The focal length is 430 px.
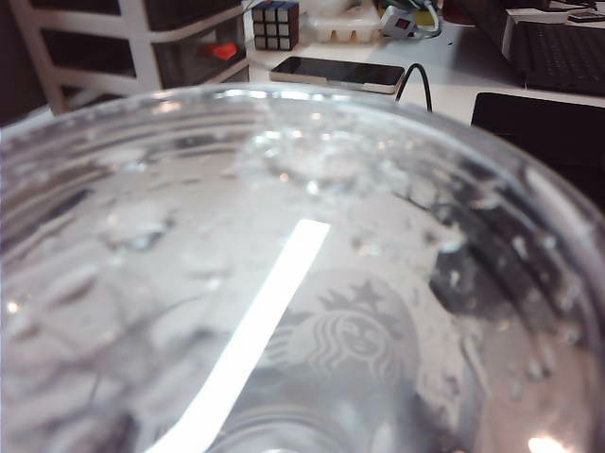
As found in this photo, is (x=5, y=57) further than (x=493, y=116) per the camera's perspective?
No

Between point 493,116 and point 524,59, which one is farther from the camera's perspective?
point 524,59

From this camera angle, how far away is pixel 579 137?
0.414 m

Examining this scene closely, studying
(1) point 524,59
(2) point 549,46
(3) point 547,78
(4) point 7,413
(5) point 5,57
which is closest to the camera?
(4) point 7,413

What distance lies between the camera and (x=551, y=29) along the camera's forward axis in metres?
0.705

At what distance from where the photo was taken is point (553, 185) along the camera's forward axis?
0.338 m

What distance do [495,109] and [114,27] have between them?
381 millimetres

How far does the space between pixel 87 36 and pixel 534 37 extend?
628mm

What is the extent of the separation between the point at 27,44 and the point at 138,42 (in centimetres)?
13.5

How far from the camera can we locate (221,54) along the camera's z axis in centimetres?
39.1

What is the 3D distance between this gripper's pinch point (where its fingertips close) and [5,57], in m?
0.433

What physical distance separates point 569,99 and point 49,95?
55.9 centimetres

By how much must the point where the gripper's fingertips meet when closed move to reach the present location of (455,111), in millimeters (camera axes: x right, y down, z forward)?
(169, -166, 381)

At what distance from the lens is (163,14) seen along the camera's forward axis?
333 mm

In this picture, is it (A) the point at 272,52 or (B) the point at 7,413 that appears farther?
(A) the point at 272,52

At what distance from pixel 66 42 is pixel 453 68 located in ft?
1.530

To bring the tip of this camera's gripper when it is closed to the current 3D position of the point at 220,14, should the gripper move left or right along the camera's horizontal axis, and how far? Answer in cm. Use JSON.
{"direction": "left", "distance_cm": 7.2}

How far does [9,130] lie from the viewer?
41.1 centimetres

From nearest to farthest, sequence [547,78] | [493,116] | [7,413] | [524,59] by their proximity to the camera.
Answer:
[7,413], [493,116], [547,78], [524,59]

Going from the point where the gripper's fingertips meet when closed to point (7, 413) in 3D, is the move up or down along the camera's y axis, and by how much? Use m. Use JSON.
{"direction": "down", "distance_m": 0.050}

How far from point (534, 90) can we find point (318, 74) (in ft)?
0.872

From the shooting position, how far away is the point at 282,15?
0.632 m

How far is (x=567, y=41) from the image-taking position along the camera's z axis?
649mm

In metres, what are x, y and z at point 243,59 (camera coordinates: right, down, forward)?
(-0.069, -0.172, 0.441)

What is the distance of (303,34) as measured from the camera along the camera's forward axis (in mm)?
693

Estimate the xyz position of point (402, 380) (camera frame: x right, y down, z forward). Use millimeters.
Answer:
(45, 76, 213)

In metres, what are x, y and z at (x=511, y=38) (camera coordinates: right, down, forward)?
(0.294, -0.277, 0.629)
